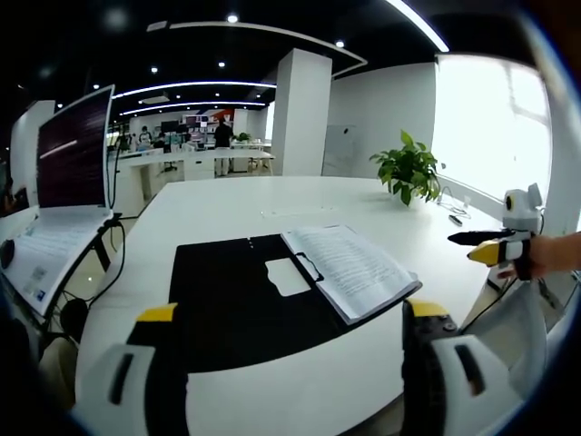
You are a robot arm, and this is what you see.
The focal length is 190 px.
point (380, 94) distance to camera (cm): 248
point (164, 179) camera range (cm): 380
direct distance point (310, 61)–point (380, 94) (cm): 128
